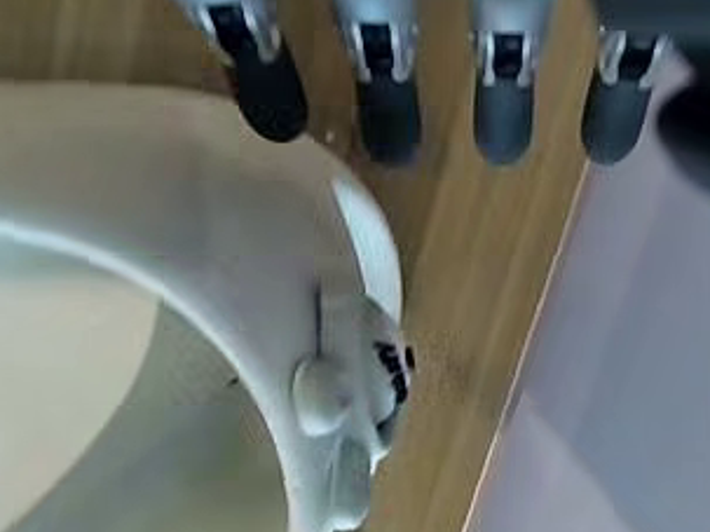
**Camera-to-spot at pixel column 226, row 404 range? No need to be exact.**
Approximately 188 mm.

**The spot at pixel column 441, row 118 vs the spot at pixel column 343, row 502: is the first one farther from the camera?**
Yes

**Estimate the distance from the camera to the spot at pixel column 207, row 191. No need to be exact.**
The spot at pixel column 207, row 191 sits about 163 mm away.

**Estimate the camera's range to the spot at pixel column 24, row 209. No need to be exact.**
I'd say 140 mm.

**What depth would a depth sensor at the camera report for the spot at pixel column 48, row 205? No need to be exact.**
Roughly 143 mm.

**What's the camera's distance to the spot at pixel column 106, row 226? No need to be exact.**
It's about 143 mm away.

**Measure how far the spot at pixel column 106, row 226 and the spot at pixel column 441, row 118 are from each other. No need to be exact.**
Estimated: 120 mm.

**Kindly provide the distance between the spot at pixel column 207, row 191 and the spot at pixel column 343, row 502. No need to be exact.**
About 70 mm.

